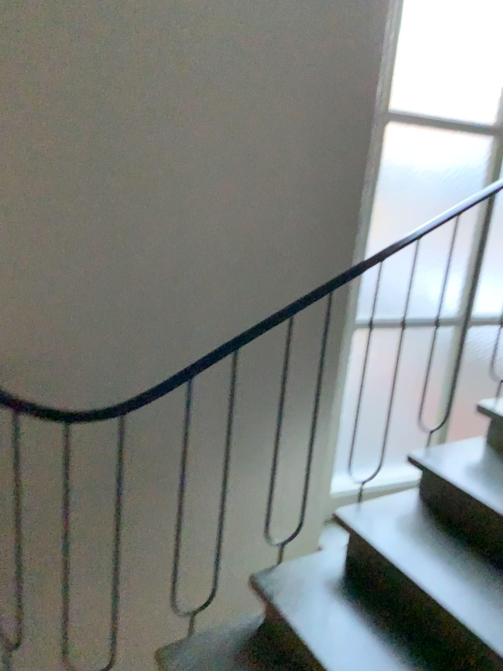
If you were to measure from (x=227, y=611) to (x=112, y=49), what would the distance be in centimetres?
205

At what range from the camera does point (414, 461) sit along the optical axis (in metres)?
2.01

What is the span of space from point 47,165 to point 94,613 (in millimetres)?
1517

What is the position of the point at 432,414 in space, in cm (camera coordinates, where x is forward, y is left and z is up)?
(276, -89, -42)

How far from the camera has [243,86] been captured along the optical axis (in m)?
1.72

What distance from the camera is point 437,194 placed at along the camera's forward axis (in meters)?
2.40

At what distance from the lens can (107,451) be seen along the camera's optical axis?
189 cm

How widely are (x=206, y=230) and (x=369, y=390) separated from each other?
117 centimetres

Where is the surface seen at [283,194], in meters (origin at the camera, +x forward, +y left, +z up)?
(1.88, -0.11, 0.45)

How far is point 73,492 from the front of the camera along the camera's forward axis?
1.89 metres

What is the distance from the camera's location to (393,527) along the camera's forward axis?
6.31 feet

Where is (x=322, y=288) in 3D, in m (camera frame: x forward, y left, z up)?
(1.73, -0.22, 0.12)

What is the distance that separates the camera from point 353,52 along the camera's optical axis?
1824mm

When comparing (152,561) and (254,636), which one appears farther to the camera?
(152,561)

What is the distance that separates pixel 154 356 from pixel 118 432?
11.3 inches

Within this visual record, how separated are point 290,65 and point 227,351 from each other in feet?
3.06

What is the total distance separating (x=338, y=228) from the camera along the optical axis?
1990 mm

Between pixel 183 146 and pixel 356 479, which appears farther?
pixel 356 479

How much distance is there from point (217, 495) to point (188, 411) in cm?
38

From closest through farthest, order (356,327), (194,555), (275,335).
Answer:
(356,327)
(275,335)
(194,555)

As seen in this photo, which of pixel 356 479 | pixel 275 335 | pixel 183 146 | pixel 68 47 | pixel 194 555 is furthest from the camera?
pixel 356 479

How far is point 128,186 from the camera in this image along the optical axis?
5.50 ft

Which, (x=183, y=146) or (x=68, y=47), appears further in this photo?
(x=183, y=146)
